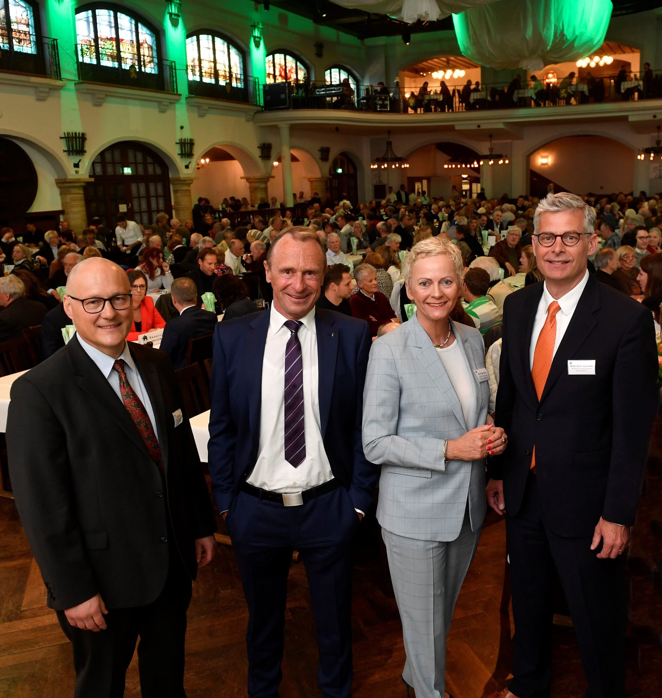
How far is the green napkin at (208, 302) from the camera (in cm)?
619.1
